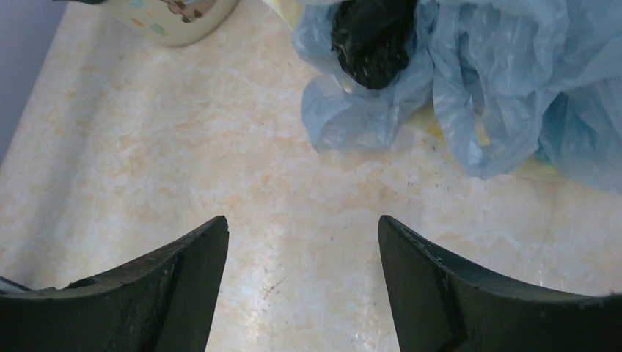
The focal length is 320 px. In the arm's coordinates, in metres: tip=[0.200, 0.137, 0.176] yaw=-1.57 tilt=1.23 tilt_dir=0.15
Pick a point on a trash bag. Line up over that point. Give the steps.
Trash bag: pixel (355, 115)
Spot straight below the gripper: (375, 255)
Offset right in the picture ≈ 0.009 m, ignoring height (the point only appears left of the landing spot because of the viewpoint)
Offset up in the picture ≈ 0.097 m
Picture right, in the arm's axes = (cos(yaw), sin(yaw)) = (cos(-1.57), sin(-1.57)) = (0.001, -1.000)
Picture up, in the arm's axes = (-sin(yaw), cos(yaw)) = (1.000, 0.001)
Move = offset right × picture right + offset up × picture up = 0.009 × (0.001, -1.000) + 0.097 × (1.000, 0.001) = (0.097, -0.009) m
Goal = tip + move = (0.200, 0.137) + (0.097, -0.009) = (0.297, 0.128) m
Distance to move = √(0.097² + (-0.009)²) = 0.097 m
Lined up before moving (within 0.02 m)? 0.097 ≥ 0.02, so no
